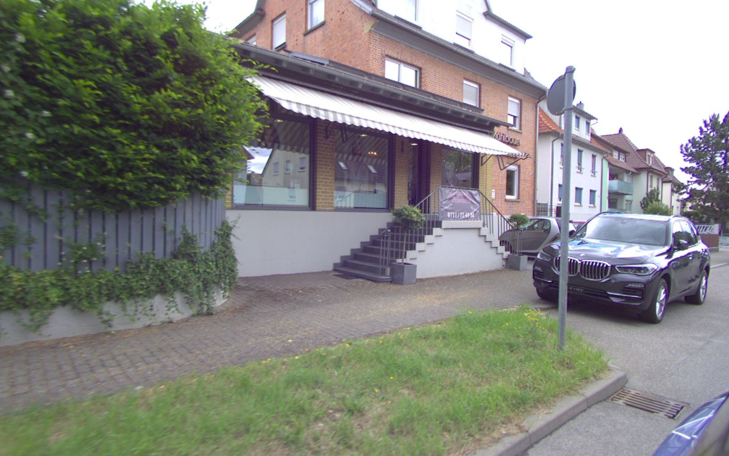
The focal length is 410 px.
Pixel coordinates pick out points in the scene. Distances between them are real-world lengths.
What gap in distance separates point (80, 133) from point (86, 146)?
13cm

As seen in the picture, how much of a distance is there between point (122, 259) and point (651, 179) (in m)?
56.7

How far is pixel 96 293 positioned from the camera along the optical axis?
4.37 meters

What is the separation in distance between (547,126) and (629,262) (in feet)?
80.0

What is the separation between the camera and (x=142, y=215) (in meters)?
4.83

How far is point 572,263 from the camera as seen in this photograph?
173 inches

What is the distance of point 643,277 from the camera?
6.42 metres

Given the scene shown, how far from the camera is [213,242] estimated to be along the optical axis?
568 centimetres

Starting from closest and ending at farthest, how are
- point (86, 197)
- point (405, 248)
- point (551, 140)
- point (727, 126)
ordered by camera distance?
point (86, 197) → point (405, 248) → point (551, 140) → point (727, 126)

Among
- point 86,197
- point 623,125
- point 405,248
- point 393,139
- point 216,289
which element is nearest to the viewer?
point 86,197

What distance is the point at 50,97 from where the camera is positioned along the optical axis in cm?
410

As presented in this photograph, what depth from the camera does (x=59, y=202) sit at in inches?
166

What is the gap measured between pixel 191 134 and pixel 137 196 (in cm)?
94

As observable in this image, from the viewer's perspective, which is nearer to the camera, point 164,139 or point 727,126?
point 164,139

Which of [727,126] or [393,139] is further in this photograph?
[727,126]

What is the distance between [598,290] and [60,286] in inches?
288

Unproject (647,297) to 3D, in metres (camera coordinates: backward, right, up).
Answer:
(-6.49, 4.34, -1.02)

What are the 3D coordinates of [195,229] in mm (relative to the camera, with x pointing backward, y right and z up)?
(-5309, -2191, -14)

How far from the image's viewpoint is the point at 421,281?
8867 millimetres

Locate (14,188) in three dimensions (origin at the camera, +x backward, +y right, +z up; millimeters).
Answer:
(-3949, -3418, 373)

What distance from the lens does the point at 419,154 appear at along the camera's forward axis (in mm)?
12351

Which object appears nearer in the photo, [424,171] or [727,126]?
[424,171]

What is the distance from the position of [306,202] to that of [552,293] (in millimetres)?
5446
